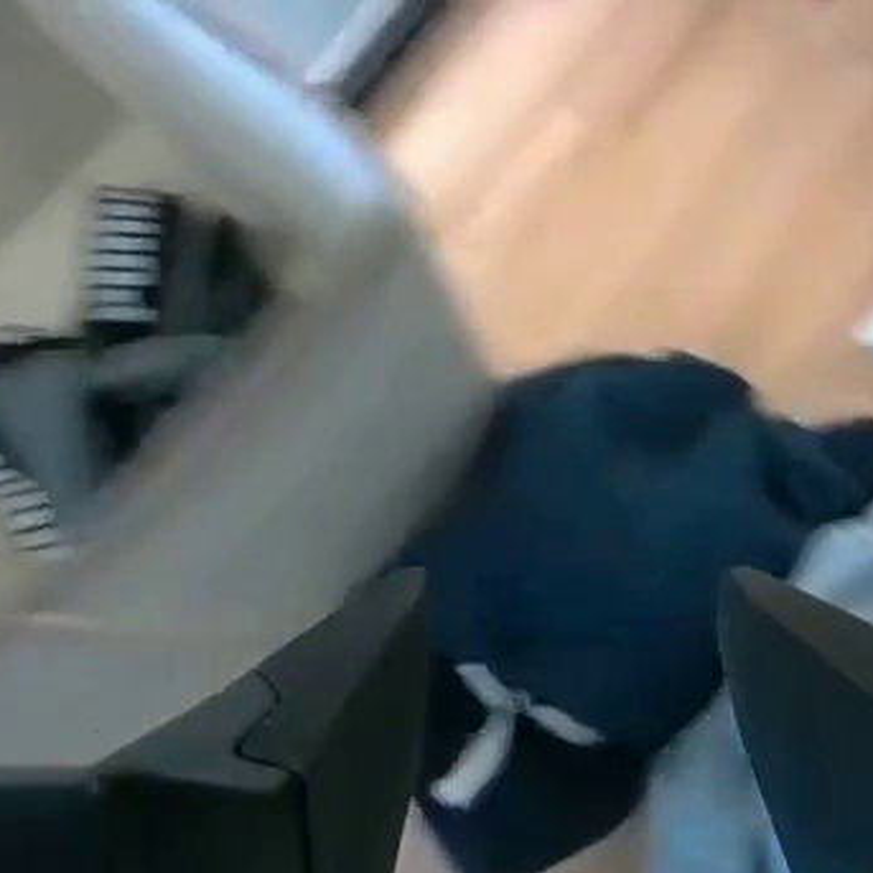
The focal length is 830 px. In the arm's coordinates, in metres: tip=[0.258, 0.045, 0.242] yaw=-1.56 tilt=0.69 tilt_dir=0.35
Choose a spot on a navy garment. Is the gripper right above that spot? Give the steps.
Navy garment: at (635, 573)
Spot straight below the gripper: (691, 676)
Gap right in the picture ≈ -0.017 m
Gap up in the picture ≈ 0.035 m
Picture right, in the arm's axes = (cos(yaw), sin(yaw)) = (cos(-1.56), sin(-1.56)) = (0.011, -1.000)
Picture up, in the arm's axes = (-sin(yaw), cos(yaw)) = (1.000, 0.011)
Move = gap right × picture right + gap up × picture up = -0.017 × (0.011, -1.000) + 0.035 × (1.000, 0.011) = (0.035, 0.017) m
New position = tip + move = (0.258, 0.045) + (0.035, 0.017) = (0.293, 0.062) m
Distance to move = √(0.035² + 0.017²) = 0.039 m
Lined up (within 0.02 m)? 0.039 ≥ 0.02, so no
